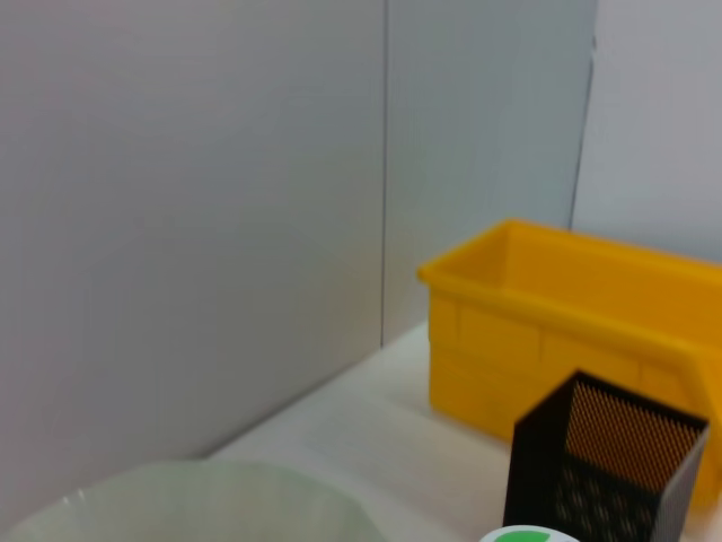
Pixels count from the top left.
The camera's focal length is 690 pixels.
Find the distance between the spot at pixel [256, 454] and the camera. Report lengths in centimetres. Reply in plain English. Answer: The camera sees the spot at pixel [256, 454] at a depth of 49.1 cm.
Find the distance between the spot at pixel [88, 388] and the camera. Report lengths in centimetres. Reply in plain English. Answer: The camera sees the spot at pixel [88, 388] at a depth of 41.1 cm.
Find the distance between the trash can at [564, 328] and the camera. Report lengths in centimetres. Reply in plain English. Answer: The camera sees the trash can at [564, 328] at a depth of 43.2 cm.
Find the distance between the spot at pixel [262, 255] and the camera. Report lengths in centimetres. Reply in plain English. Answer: The camera sees the spot at pixel [262, 255] at a depth of 48.5 cm.
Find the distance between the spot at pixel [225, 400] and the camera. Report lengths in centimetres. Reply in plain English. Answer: The camera sees the spot at pixel [225, 400] at a depth of 49.6 cm.
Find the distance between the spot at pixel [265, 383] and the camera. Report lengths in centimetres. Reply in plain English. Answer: The camera sees the spot at pixel [265, 383] at a depth of 52.3 cm.
